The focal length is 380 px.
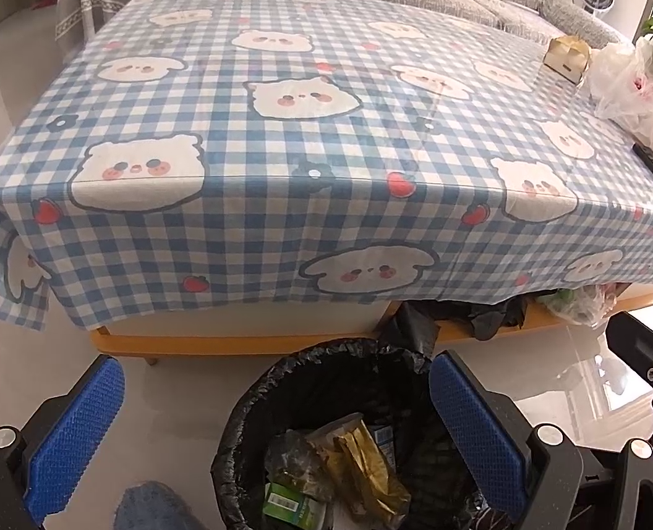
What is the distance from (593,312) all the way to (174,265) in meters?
0.656

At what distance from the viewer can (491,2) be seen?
1298 millimetres

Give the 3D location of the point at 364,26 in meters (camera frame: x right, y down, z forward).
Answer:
(0.070, -0.362, 0.500)

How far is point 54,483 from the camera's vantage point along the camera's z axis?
0.056 m

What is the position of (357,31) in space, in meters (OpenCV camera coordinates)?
(0.055, -0.336, 0.478)

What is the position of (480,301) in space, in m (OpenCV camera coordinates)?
(0.184, 0.043, 0.426)

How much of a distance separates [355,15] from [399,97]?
0.300 metres

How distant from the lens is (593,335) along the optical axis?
813mm

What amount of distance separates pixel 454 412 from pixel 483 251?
0.912 ft

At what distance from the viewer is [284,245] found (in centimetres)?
29.7

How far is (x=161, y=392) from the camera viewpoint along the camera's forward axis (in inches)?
22.98

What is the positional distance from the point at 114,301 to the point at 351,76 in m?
0.332

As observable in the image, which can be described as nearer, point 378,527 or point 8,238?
point 8,238

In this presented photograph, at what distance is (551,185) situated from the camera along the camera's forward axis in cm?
31.6

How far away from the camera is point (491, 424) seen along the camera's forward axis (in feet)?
0.258

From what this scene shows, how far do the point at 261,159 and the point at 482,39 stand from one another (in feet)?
2.007

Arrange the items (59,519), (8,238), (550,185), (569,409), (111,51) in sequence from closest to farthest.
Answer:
1. (8,238)
2. (550,185)
3. (111,51)
4. (59,519)
5. (569,409)

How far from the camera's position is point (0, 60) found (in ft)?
4.510

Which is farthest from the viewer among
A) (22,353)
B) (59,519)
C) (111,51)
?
(22,353)

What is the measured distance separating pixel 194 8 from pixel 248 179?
456 mm

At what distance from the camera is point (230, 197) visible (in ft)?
0.821

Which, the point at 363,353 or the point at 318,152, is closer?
the point at 318,152

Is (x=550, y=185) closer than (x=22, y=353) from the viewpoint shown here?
Yes
